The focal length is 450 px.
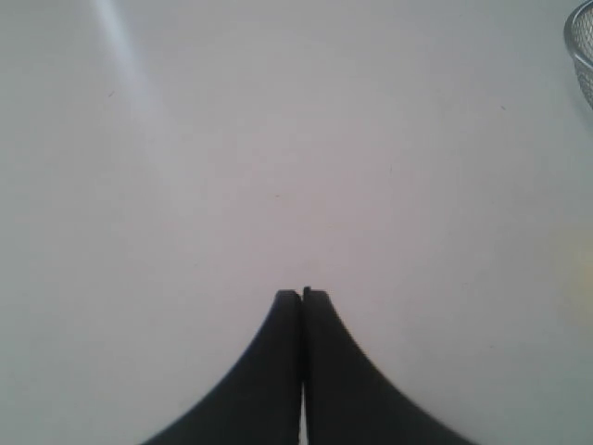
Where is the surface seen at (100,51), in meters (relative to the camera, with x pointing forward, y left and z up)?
(0.510, 0.215, 0.167)

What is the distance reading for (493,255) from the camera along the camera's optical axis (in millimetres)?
270

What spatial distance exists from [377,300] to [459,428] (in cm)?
7.3

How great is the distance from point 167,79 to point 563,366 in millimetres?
403

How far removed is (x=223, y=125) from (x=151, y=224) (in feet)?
0.393

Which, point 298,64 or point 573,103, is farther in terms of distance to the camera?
point 298,64

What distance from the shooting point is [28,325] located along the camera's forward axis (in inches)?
10.28

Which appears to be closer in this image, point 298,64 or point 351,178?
point 351,178

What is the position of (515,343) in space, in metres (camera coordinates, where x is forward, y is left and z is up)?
(0.229, -0.110, -0.070)

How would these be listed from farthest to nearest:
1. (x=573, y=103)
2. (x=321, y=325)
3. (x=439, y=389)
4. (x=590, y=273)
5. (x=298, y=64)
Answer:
(x=298, y=64)
(x=573, y=103)
(x=590, y=273)
(x=439, y=389)
(x=321, y=325)

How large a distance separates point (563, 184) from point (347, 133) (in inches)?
6.13

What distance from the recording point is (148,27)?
21.42 inches

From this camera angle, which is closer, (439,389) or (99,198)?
(439,389)

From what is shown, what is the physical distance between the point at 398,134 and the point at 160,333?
0.750 ft

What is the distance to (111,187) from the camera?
0.345 metres

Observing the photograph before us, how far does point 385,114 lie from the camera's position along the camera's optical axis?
383 millimetres

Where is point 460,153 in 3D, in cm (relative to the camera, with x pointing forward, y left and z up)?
(33.9, -12.2, 3.6)

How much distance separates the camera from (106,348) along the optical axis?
0.247 meters

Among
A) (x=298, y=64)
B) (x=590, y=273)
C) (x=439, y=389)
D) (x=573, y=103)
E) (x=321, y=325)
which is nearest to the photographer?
(x=321, y=325)

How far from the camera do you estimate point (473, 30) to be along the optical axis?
472 millimetres

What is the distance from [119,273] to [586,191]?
0.990ft

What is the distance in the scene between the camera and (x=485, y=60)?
0.430 m

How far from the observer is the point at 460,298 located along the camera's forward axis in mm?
250
